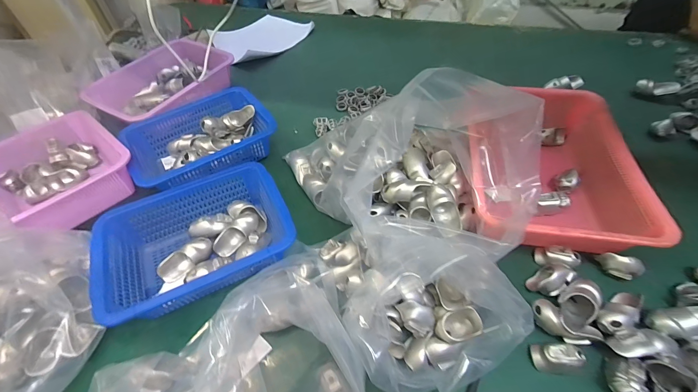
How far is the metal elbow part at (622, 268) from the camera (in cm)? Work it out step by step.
Edge pixels: (594, 259), (645, 269)
True size ≈ 7.9 cm
Apparent size = √((645 - 594)² + (269 - 259)²) = 52 px
Focal length ≈ 320 px
Depth = focal length · true size / apparent size = 320 · 7.9 / 52 = 48.6 cm
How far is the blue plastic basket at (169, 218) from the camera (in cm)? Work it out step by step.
Edge pixels: (89, 283), (289, 211)
True size ≈ 33.6 cm
Apparent size = √((289 - 89)² + (283 - 211)²) = 213 px
Depth = focal length · true size / apparent size = 320 · 33.6 / 213 = 50.5 cm
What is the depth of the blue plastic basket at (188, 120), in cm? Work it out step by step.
Edge pixels: (127, 168), (276, 121)
True size ≈ 31.3 cm
Apparent size = √((276 - 127)² + (168 - 121)²) = 156 px
Depth = focal length · true size / apparent size = 320 · 31.3 / 156 = 64.2 cm
